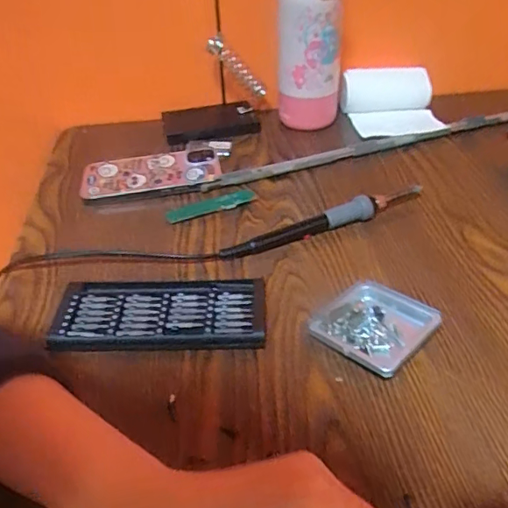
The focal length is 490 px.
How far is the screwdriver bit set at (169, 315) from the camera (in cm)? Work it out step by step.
Edge pixels: (52, 319), (265, 315)
True size ≈ 15.8 cm
Size in the image = √((265 - 52)² + (319 - 315)²) = 213 px
Distance = focal length × true size / size in the image = 490 × 15.8 / 213 = 36.3 cm
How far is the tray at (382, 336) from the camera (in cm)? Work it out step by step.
Edge pixels: (308, 328), (441, 317)
True size ≈ 9.3 cm
Size in the image = √((441 - 308)² + (328 - 317)²) = 133 px
Distance = focal length × true size / size in the image = 490 × 9.3 / 133 = 34.3 cm
